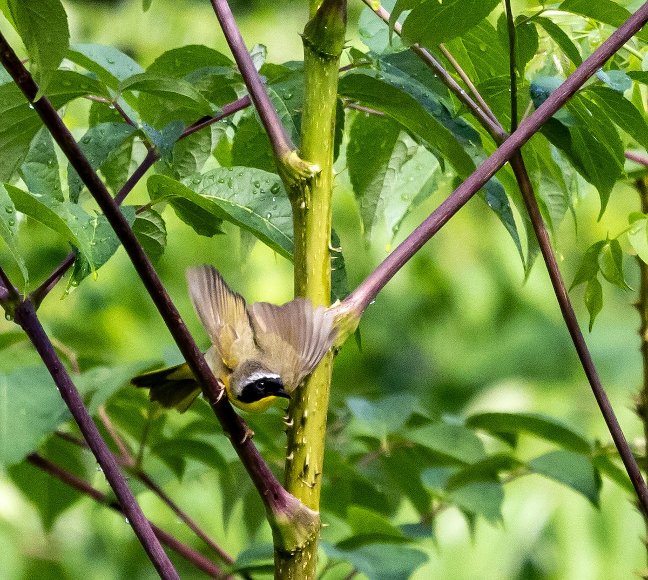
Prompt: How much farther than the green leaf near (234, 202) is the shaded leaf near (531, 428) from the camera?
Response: 176 mm

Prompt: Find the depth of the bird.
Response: 513 mm

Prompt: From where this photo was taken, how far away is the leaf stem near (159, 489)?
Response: 634 mm

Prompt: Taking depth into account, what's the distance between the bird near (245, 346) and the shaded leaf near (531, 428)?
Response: 197 mm

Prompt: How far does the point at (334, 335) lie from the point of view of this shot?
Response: 412 mm

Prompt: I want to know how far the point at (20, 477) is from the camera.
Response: 666 mm

